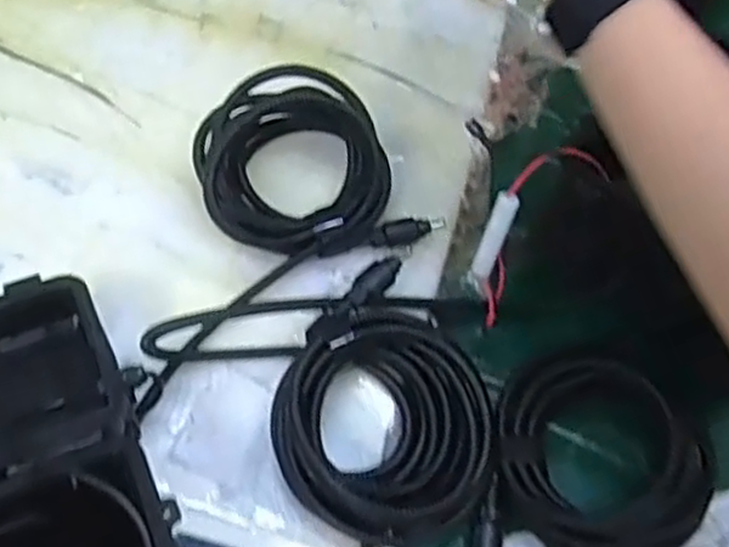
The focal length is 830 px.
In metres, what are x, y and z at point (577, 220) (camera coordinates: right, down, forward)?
(0.122, -0.030, 0.476)

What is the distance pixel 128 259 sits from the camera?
1.686 ft

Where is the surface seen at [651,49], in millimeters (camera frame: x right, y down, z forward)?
(126, -98, 366)

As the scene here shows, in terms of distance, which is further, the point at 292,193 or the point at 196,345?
the point at 292,193

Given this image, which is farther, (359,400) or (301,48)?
(301,48)

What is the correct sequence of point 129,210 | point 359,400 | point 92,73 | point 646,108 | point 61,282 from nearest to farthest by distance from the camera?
point 646,108 < point 61,282 < point 359,400 < point 129,210 < point 92,73

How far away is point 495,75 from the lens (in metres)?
0.613

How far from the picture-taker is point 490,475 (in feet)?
1.473

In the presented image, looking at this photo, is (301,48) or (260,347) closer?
(260,347)

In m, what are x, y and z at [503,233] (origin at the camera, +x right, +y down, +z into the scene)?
(0.081, -0.023, 0.484)

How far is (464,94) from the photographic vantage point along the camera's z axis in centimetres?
59.7

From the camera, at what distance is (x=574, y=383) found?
47.0 centimetres

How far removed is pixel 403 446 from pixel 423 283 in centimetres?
10.9

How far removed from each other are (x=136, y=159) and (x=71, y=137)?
0.050 metres

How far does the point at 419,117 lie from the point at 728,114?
0.261 metres

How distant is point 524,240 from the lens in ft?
1.630

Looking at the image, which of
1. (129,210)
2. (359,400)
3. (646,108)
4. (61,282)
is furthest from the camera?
(129,210)

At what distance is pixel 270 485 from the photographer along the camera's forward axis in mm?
443

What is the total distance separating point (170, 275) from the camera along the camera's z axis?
0.509m

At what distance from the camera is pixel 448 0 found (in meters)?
0.647

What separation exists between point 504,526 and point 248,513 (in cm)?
14.5

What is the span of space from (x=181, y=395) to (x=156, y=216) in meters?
0.126

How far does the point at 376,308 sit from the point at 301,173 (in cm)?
11.8
